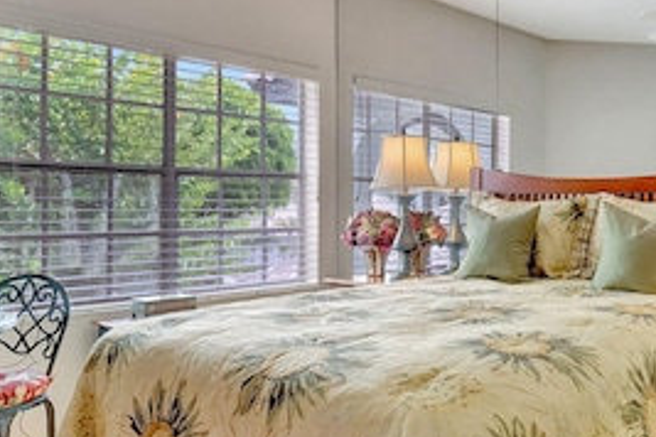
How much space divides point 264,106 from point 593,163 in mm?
2145

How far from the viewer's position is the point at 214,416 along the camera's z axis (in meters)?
1.83

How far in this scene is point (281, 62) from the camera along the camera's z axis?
183 inches

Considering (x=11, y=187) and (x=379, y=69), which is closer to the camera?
(x=11, y=187)

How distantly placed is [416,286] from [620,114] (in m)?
1.37

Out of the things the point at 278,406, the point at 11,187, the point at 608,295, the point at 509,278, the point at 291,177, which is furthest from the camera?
the point at 291,177

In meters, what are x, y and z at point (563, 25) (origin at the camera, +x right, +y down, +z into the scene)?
(1.34, -1.10, 3.83)

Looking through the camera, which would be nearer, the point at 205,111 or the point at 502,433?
the point at 502,433

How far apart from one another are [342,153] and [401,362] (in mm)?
3328

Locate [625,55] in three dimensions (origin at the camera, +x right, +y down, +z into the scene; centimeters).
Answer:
(155, -86, 345)

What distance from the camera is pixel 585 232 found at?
123 inches

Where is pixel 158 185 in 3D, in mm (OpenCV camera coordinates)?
(-877, -187, 4209)

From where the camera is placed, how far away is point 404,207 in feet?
14.3

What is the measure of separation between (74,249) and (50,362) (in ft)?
2.47

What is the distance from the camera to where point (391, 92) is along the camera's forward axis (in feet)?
15.8

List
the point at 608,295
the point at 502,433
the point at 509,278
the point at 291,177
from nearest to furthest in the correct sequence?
the point at 502,433 → the point at 608,295 → the point at 509,278 → the point at 291,177

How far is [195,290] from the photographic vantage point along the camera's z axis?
14.3ft

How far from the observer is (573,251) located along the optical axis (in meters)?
3.11

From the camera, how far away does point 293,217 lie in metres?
4.81

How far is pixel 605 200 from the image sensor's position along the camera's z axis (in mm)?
3009

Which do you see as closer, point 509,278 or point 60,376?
point 509,278

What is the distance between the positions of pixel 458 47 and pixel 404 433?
11.2 ft

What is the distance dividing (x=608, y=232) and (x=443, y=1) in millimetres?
2324
